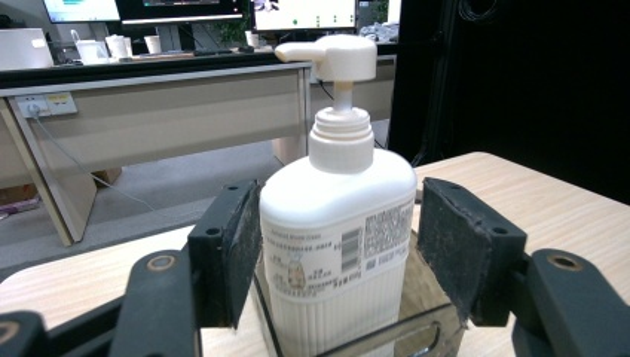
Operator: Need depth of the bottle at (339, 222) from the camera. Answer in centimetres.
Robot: 16.5 cm
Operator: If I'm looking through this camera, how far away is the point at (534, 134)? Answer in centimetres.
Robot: 116.3 cm
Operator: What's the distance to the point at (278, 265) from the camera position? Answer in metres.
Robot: 0.176 m
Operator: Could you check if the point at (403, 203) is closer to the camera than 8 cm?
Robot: No
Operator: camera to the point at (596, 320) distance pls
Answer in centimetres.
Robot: 5.1 cm
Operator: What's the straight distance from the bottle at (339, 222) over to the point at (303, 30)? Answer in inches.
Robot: 72.9 in
